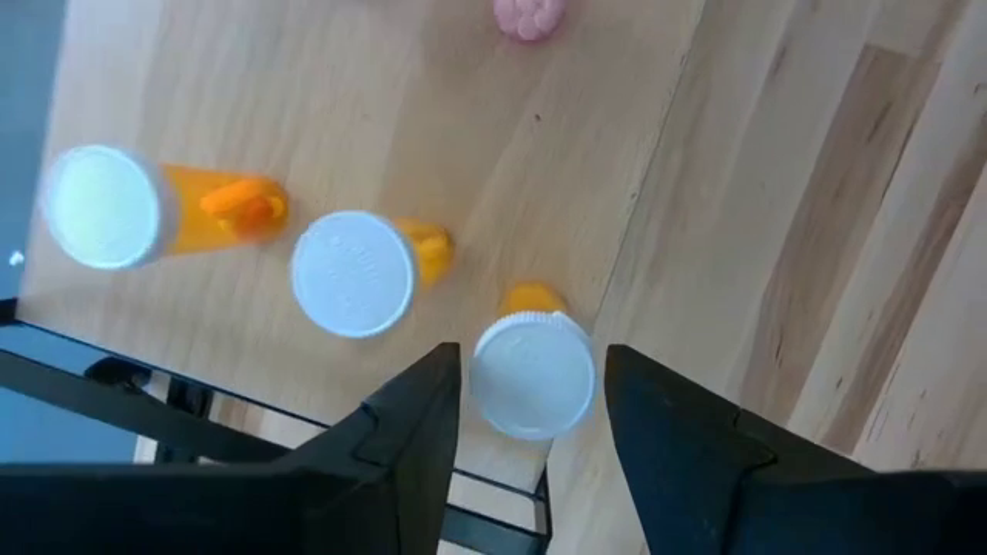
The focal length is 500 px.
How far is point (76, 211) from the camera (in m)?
0.11
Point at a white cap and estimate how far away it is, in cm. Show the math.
Position in the image: (532, 372)
Opposite edges: (532, 313), (532, 440)
Size in the image = 440 - 313 = 127 px
True size ≈ 2.5 cm
Depth = focal length · true size / size in the image = 500 · 2.5 / 127 = 9.8 cm
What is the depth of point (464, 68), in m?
0.15
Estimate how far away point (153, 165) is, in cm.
11.2
